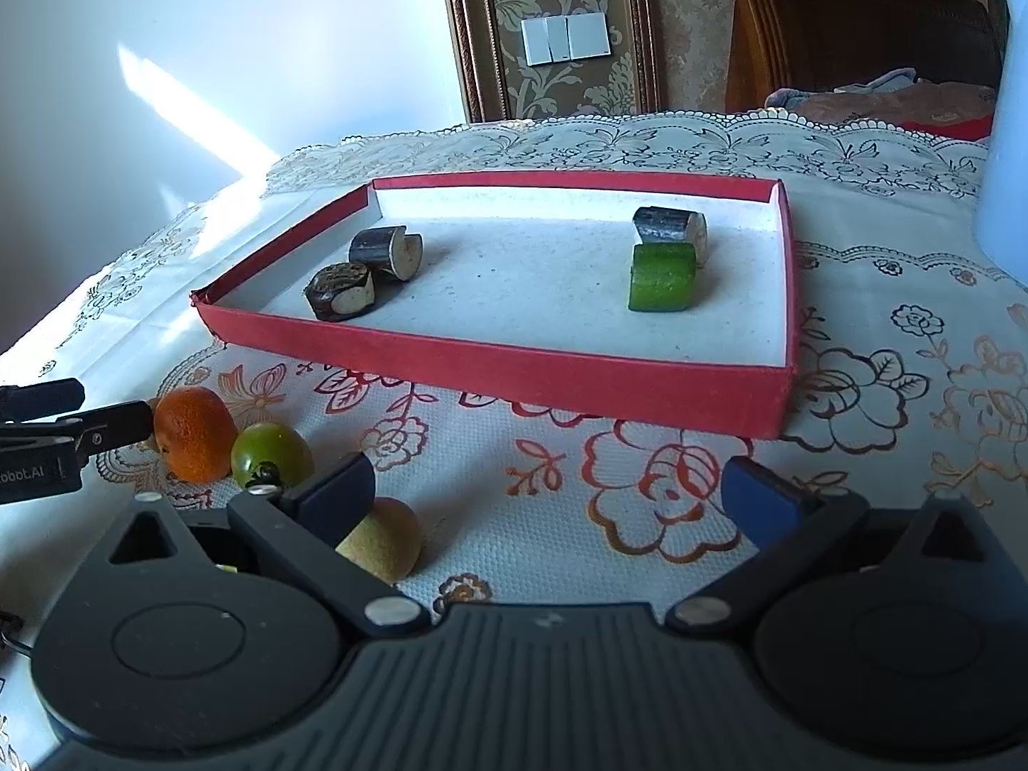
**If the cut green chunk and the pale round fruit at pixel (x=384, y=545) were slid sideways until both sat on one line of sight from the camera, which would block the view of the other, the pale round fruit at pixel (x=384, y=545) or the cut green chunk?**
the pale round fruit

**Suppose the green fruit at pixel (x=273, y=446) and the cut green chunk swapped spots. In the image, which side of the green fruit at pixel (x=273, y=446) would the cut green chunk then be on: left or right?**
left

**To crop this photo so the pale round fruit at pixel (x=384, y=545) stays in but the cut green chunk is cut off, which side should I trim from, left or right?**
right

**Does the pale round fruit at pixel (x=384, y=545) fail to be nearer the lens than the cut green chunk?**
no

